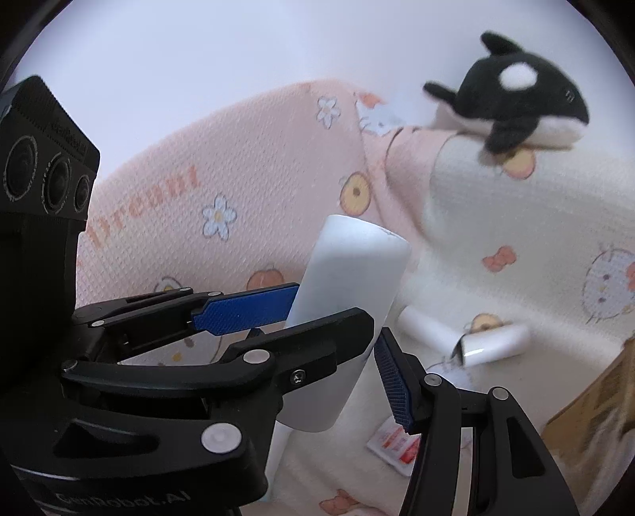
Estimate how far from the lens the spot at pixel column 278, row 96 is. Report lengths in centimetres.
Roughly 32.1 centimetres.
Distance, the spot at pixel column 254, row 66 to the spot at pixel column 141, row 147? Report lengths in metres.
Looks like 0.276 metres.
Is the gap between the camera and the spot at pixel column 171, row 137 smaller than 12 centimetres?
no
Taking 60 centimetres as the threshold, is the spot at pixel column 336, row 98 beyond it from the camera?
no
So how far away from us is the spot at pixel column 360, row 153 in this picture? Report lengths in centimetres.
Roughly 37.4 centimetres.
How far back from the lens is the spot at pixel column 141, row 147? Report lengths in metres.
The camera is 0.307 metres from the spot at pixel column 141, row 147.
